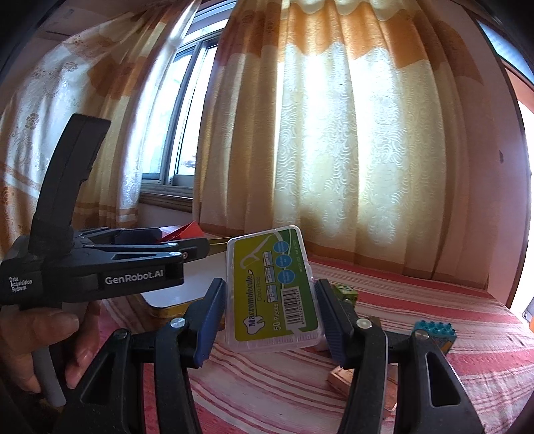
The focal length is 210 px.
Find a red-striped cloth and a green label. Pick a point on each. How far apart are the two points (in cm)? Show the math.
Red-striped cloth: at (271, 392), depth ≈ 13.7 cm
Green label: at (273, 302), depth ≈ 10.2 cm
Offset across the image ≈ 10.3 cm
Depth offset = 13.7 - 10.2 = 3.5 cm
Total distance = sqrt(offset across the image^2 + depth offset^2) = sqrt(10.3^2 + 3.5^2) = 10.9 cm
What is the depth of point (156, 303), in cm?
22.5
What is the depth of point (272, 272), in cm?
11.4
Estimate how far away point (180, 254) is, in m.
0.109
